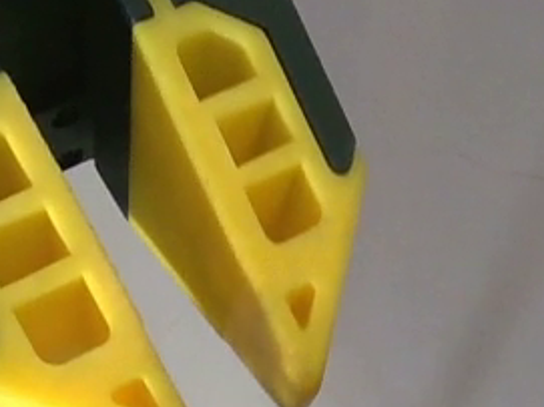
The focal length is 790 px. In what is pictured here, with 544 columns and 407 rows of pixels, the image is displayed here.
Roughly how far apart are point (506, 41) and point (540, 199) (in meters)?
0.127

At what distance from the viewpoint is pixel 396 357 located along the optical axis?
36.3 centimetres

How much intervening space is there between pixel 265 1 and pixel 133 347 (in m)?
0.059

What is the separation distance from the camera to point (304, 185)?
0.124 meters

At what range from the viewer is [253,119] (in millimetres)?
126

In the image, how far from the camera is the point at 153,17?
12.3 cm

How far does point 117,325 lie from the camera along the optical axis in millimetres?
107

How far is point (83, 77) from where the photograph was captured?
0.505 feet

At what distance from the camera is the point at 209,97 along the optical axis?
13.2 centimetres

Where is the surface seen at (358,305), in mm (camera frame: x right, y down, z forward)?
(41, 50, 385)

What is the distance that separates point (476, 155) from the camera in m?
0.441

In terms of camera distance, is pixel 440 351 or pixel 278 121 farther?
pixel 440 351

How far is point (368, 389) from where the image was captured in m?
0.354

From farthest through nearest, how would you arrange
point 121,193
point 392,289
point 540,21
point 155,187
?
1. point 540,21
2. point 392,289
3. point 121,193
4. point 155,187

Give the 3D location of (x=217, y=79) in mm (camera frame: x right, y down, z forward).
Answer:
(-9, -20, 130)

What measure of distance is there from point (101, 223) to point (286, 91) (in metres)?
0.328

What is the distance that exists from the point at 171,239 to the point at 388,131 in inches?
13.06

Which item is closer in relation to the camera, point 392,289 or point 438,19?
point 392,289

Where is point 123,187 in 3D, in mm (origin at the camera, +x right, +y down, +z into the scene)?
(-30, -3, 160)

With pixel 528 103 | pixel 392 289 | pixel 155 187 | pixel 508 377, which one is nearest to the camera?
pixel 155 187

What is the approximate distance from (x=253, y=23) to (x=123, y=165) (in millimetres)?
42

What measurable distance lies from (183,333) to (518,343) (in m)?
0.155

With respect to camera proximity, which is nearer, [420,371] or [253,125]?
[253,125]
